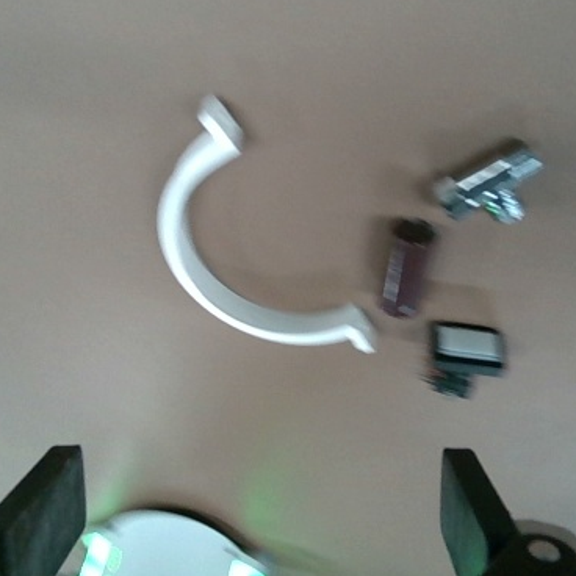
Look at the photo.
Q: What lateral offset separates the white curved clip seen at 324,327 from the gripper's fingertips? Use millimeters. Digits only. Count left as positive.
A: -27
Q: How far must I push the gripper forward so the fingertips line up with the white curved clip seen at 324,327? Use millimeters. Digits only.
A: 263
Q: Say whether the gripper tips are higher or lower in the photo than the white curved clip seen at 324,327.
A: lower
